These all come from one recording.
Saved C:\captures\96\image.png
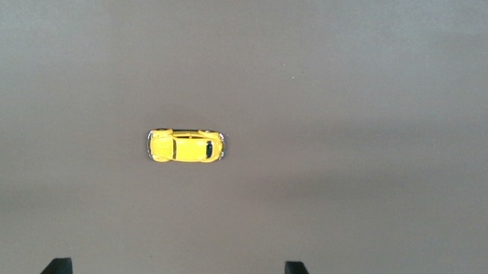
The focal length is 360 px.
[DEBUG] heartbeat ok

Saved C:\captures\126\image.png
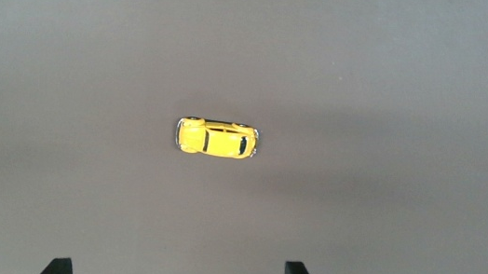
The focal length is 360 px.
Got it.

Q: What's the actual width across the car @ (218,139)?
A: 0.048 meters
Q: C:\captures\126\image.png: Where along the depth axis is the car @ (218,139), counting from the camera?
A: 0.474 meters
